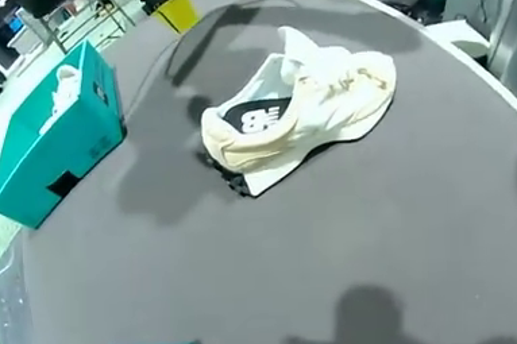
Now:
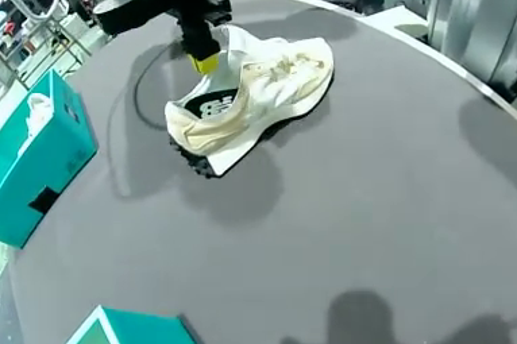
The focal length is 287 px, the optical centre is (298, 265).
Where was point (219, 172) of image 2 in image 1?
[255, 192]
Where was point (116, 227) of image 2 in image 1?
[137, 230]
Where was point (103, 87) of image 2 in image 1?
[139, 65]
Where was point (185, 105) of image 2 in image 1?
[225, 115]
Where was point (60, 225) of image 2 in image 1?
[76, 215]
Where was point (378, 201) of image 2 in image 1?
[421, 255]
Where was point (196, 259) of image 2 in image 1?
[219, 285]
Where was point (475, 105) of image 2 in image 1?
out of view
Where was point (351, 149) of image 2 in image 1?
[402, 189]
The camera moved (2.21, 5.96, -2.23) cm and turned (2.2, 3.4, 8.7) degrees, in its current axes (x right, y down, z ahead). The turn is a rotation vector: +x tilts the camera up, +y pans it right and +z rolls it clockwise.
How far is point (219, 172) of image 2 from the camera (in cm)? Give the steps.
In image 1: (255, 192)
Lens distortion: too large to triangulate
Depth by eye ≈ 36.6 cm
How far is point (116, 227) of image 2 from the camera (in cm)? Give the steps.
In image 1: (137, 230)
Lens distortion: too large to triangulate
Depth by eye ≈ 37.9 cm
